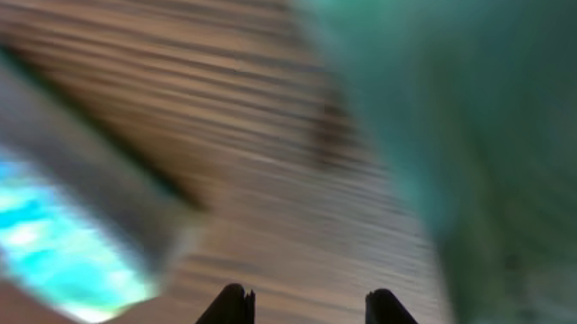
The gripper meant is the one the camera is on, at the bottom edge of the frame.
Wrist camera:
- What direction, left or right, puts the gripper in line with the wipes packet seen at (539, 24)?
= right
